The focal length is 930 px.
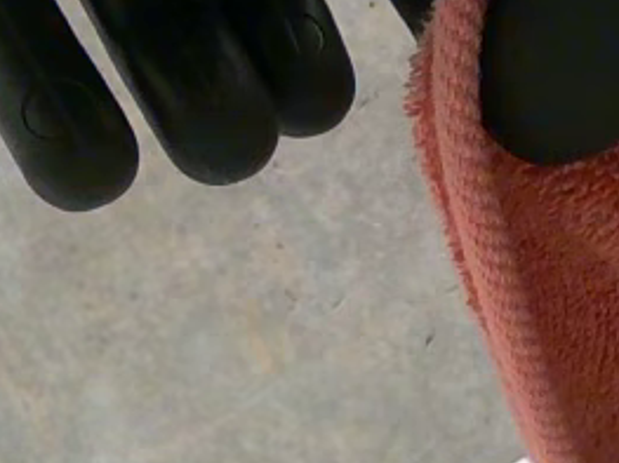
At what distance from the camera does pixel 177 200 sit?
24.36 inches

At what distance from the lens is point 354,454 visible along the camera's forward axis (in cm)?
62.2

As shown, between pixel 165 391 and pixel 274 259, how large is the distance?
0.11m

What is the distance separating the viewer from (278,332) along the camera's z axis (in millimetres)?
621

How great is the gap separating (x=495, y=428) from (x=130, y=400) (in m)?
0.24

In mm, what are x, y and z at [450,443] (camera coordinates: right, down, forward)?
(95, 141, 623)

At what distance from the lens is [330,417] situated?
622mm

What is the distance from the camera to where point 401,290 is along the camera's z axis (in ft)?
2.04

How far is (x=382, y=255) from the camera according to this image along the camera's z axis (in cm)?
62.2

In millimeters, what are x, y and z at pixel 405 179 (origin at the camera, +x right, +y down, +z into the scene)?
(65, -35, 621)

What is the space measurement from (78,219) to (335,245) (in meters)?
0.17

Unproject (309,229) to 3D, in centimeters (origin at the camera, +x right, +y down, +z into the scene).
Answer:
(0.0, -0.2, 62.0)

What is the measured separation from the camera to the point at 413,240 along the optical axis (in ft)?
2.04

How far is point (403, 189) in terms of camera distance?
2.037ft

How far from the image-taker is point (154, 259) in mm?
619

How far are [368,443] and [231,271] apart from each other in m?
0.15
